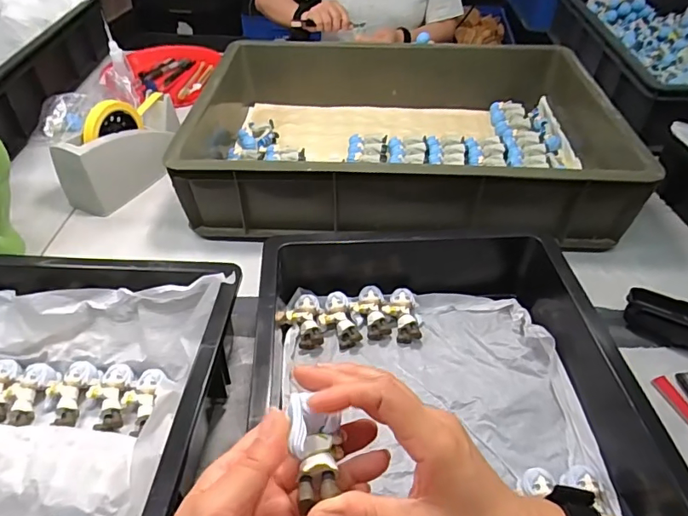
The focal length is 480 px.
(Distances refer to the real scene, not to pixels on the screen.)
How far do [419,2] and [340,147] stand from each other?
54.1 cm

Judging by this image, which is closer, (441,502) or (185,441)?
(441,502)

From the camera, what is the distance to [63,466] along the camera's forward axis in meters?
0.39

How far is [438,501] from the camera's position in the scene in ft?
0.79

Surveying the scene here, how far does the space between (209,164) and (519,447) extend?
449 mm

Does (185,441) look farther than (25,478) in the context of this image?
No

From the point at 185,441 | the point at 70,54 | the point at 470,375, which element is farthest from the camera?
the point at 70,54

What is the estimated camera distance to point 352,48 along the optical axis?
0.84 m

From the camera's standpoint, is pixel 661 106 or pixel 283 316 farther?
pixel 661 106

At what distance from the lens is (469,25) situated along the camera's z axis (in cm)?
198.0

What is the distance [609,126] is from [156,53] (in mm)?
873

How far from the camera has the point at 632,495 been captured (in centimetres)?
39.0

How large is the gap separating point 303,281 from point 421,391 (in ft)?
0.61

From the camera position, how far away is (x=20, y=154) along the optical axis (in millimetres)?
785

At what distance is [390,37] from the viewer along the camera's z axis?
1035 millimetres

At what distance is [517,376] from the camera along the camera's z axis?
0.49 meters

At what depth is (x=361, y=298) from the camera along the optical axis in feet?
1.77

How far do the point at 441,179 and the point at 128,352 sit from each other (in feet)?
1.35

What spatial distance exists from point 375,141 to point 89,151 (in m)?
0.41

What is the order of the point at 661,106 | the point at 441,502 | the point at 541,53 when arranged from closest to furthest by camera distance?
the point at 441,502 < the point at 661,106 < the point at 541,53

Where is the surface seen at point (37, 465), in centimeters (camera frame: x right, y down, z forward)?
(-24.7, 16.7, 38.7)

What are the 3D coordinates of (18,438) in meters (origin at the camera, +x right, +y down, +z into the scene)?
(-0.273, 0.151, 0.403)

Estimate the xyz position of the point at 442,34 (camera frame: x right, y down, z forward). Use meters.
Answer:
(0.238, -0.540, 1.159)
